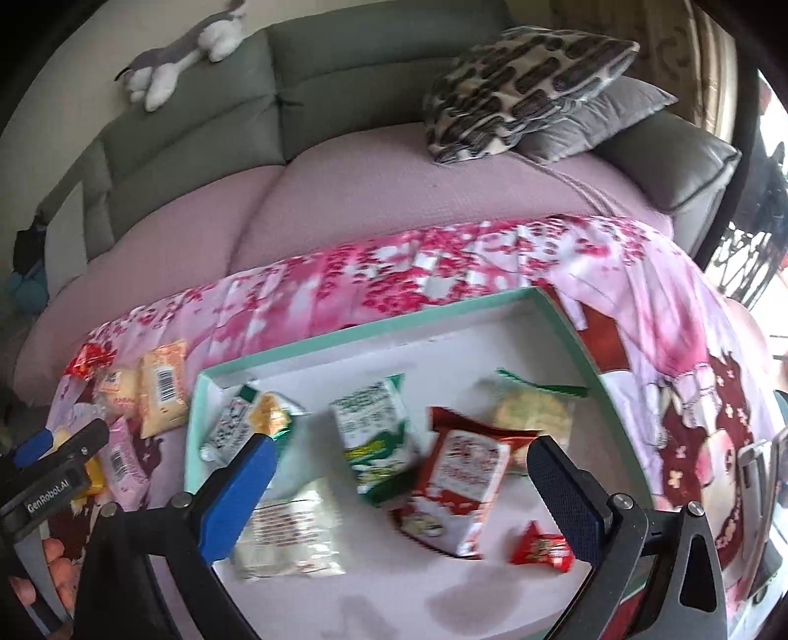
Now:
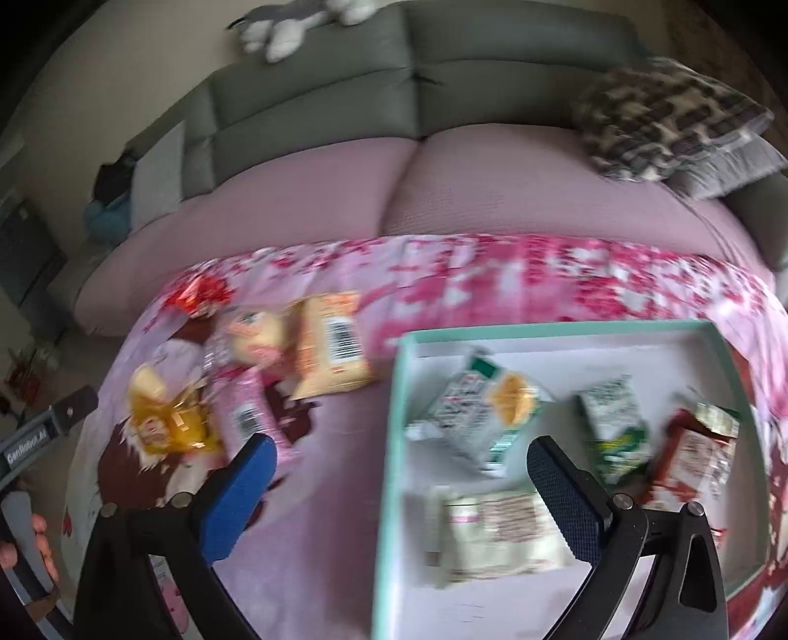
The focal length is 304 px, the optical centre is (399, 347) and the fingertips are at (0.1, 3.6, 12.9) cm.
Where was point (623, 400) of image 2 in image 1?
[378, 404]
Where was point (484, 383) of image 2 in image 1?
[246, 406]
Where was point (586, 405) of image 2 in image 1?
[336, 415]
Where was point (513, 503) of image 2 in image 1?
[273, 511]
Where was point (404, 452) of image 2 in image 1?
[200, 472]
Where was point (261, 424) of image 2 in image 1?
[123, 461]
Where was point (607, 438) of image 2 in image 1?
[354, 446]
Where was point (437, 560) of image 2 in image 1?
[232, 559]
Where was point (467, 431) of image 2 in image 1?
[231, 449]
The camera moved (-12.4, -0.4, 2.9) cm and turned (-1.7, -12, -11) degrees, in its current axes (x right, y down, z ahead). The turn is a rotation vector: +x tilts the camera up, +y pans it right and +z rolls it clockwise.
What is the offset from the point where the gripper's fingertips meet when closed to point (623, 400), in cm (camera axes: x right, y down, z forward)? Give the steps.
Match in image 1: (378, 404)
Lens distortion: too large to triangulate
Estimated depth: about 15.5 cm
Right of the camera: about 14.5 cm
Down from the camera: about 3.4 cm
Offset = (right, down, depth) - fingertips = (14.5, 3.4, 15.5) - (0.1, 3.6, 12.9) = (14.4, -0.2, 2.6) cm
Would closing now pinch that exact spot? no
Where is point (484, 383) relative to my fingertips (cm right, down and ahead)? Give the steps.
Match in image 1: (246, 406)
Lens distortion: too large to triangulate
Estimated depth: about 18.2 cm
Right of the camera: about 5.3 cm
Down from the camera: about 2.2 cm
Offset = (right, down, depth) - fingertips = (5.3, 2.2, 18.2) - (0.1, 3.6, 12.9) = (5.2, -1.4, 5.3) cm
Would closing now pinch that exact spot? no
